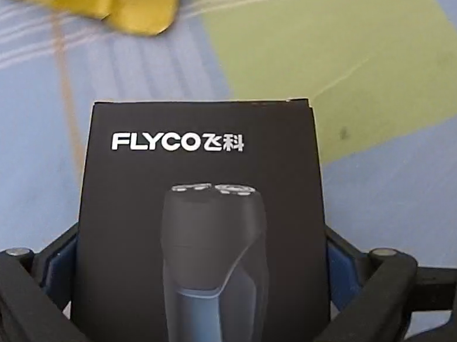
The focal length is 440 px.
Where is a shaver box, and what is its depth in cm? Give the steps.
Location: (202, 214)
Edge pixels: (78, 225), (323, 225)
Apparent span = 323 - 78 = 245 px
Actual span ~ 7.3 cm
Distance from the camera = focal length * actual span / apparent span = 440 * 7.3 / 245 = 13.1 cm
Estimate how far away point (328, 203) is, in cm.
18.0
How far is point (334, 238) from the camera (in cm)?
12.2
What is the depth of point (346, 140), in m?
0.19
